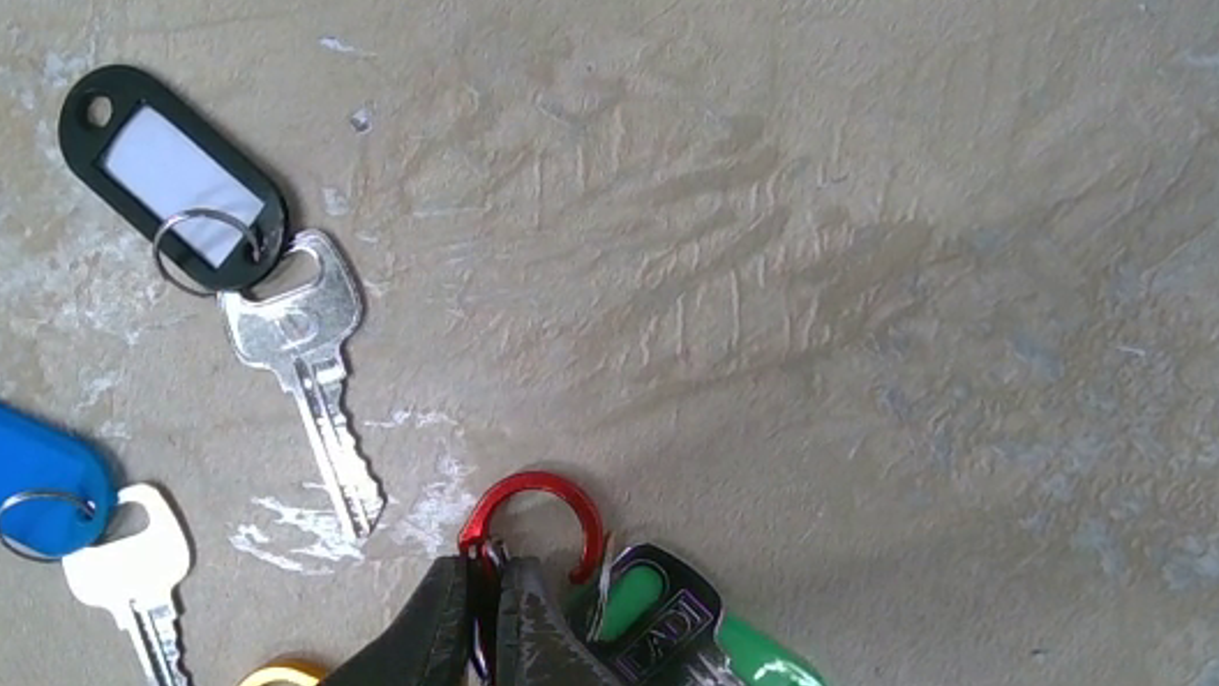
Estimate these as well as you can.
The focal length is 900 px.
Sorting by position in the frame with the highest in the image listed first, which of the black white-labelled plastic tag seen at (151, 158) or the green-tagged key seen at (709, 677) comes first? the black white-labelled plastic tag
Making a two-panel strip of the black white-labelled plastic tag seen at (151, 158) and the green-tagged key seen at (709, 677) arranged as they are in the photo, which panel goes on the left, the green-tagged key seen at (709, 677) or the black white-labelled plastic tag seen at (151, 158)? the black white-labelled plastic tag
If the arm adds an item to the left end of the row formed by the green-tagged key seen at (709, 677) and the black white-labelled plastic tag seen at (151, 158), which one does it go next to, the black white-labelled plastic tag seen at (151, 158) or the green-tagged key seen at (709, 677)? the black white-labelled plastic tag
